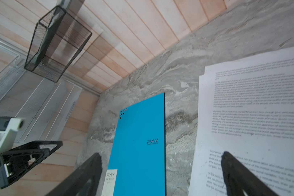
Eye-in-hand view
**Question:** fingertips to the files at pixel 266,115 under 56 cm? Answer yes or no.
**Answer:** Yes

